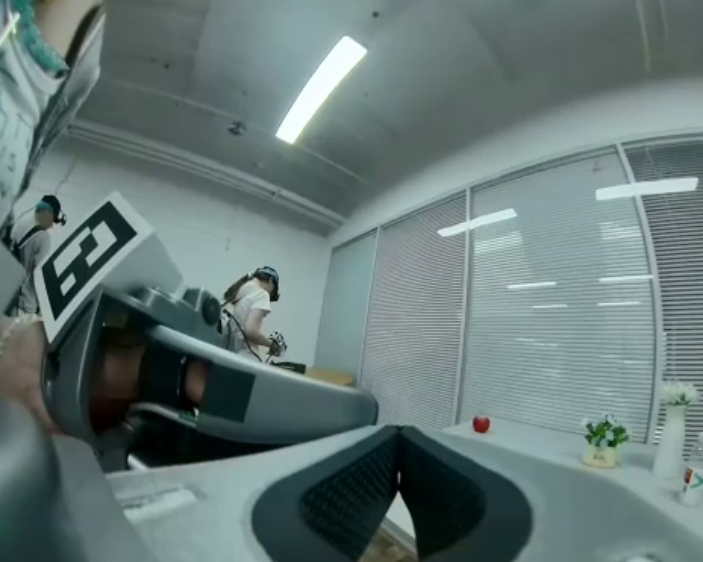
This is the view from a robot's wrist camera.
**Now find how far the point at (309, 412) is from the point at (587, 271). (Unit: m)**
1.473

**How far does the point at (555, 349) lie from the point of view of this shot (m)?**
0.877

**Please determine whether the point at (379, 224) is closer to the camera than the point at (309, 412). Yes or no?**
no

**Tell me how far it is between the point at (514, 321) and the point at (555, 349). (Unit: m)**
0.293

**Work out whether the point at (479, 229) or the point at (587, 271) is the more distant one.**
point at (479, 229)

